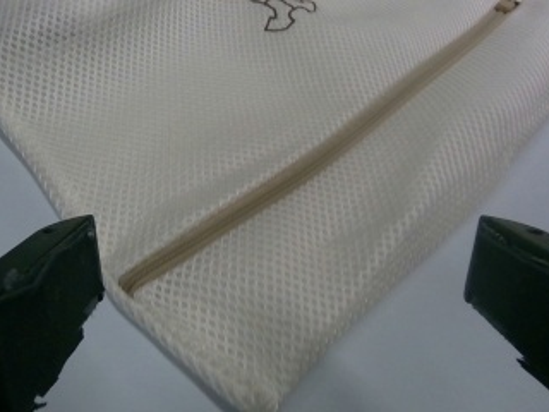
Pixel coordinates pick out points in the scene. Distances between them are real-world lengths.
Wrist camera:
Query: how far apart the spot at (105, 103) and the spot at (122, 371)
Roughly is fine. Tell me briefly.
Result: Straight line: 145 mm.
Query: How far is the spot at (122, 371) beyond the spot at (544, 349) as seen from the camera? Roughly is fine. Answer in a sentence.
Result: That's about 68 mm.
Query: Is it the spot at (254, 313) or the spot at (105, 103) that's farther from the camera? Tell me briefly.
Result: Looks like the spot at (105, 103).
Query: For this image, determine the depth of the spot at (249, 19). Roughly is fine. Tell me briefly.
Result: 250 mm.
Query: How far is the spot at (129, 174) from where the picture was taken? Roughly is fine. Answer in a sentence.
Result: It's 184 mm away.
Query: What's the straight distance from the spot at (373, 182) over to the spot at (254, 313)? Roughly is fine. Tell me briefly.
Result: ~88 mm
